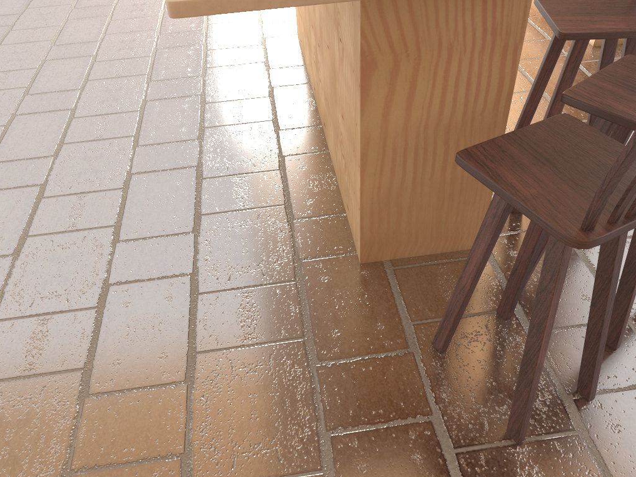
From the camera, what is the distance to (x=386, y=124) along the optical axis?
193 centimetres

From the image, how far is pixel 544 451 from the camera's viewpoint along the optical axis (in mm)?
1721

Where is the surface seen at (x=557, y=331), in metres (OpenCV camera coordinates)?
(0.89, 0.34, 2.06)

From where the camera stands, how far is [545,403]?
184 centimetres

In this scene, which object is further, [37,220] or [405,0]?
[37,220]

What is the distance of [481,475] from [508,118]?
7.03 ft

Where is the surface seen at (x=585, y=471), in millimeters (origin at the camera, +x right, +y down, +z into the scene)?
(806, 702, 1670)

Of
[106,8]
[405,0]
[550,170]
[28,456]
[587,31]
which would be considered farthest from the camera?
[106,8]

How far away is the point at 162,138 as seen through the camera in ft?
10.5

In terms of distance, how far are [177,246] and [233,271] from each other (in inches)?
12.9

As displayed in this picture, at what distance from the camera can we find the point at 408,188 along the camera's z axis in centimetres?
214

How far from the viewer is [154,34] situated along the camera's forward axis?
439cm

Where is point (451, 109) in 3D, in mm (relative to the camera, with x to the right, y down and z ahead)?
(464, -448, 1926)

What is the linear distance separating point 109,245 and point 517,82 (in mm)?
2623

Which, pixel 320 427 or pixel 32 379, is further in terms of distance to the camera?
pixel 32 379

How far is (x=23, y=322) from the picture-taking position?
222 centimetres

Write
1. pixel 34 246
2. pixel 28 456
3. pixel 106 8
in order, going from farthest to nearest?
pixel 106 8 → pixel 34 246 → pixel 28 456

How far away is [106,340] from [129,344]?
0.10 metres

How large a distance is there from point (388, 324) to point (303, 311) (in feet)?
1.10

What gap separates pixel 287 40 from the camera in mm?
4169

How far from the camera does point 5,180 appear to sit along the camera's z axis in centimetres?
298

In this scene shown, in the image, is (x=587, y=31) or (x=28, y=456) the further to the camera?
(x=587, y=31)

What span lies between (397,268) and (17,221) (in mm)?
1852
